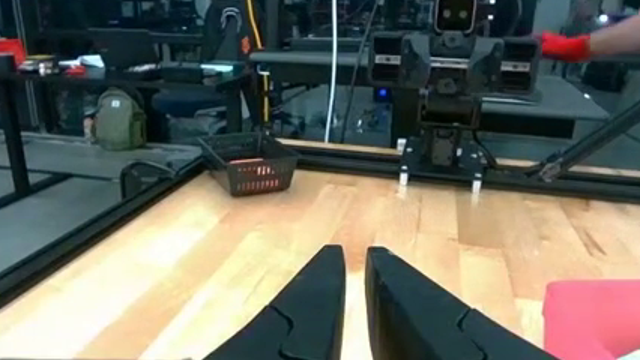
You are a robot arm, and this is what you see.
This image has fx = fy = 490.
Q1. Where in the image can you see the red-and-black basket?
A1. (257, 176)

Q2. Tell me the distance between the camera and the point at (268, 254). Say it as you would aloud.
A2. five hundred nineteen millimetres

